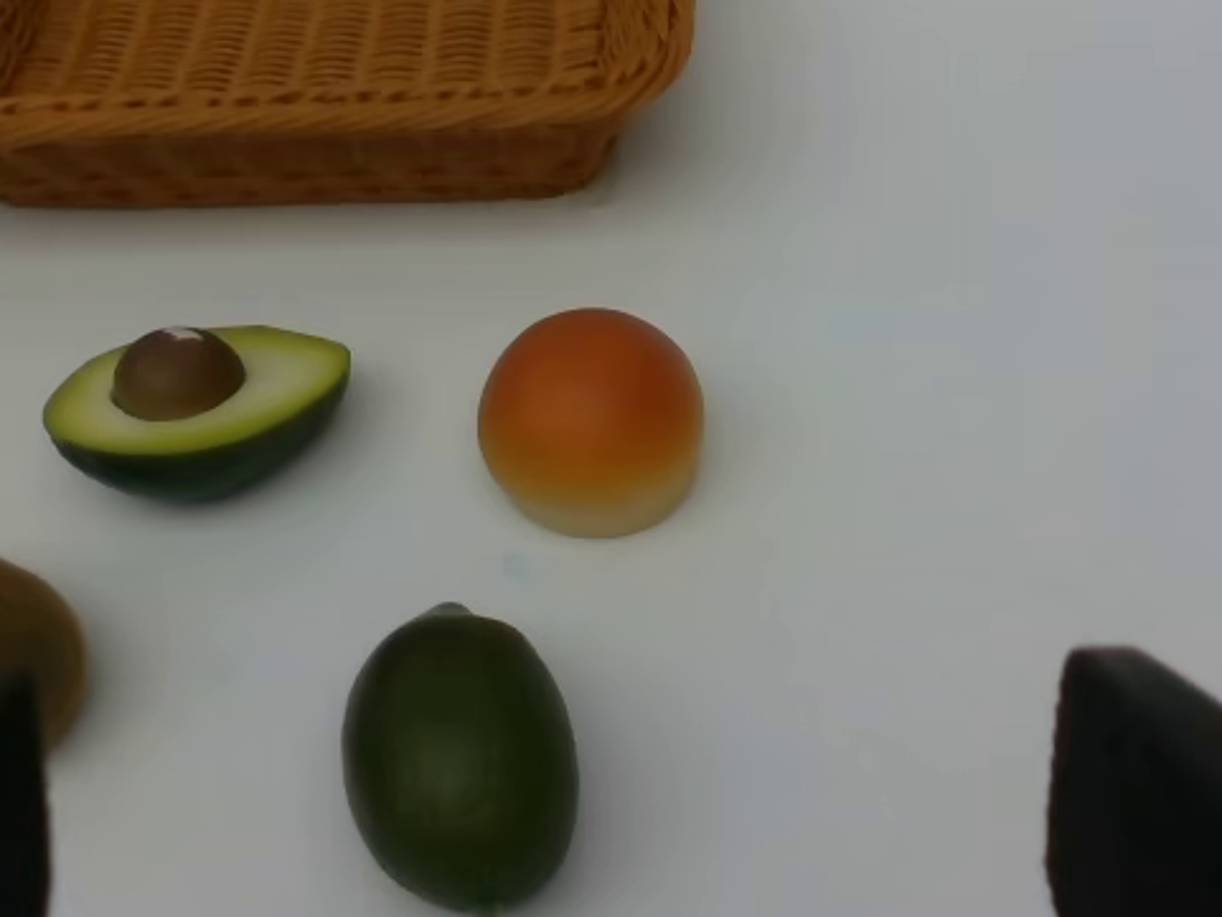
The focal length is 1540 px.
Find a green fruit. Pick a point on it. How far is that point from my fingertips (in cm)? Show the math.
Where the fingertips would meet: pixel (540, 722), depth ≈ 12.0 cm
Green fruit: pixel (463, 755), depth ≈ 35.1 cm
Ahead = object depth − fingertip depth = 35.1 − 12.0 = 23.1 cm
Right of the fingertips ≈ -1.3 cm
Down from the fingertips ≈ 6.5 cm
Distance = √(ahead² + right² + down²) = √(23.1² + (-1.3)² + 6.5²) = 24.0 cm
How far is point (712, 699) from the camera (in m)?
0.421
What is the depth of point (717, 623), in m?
0.437
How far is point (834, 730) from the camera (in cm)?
41.3
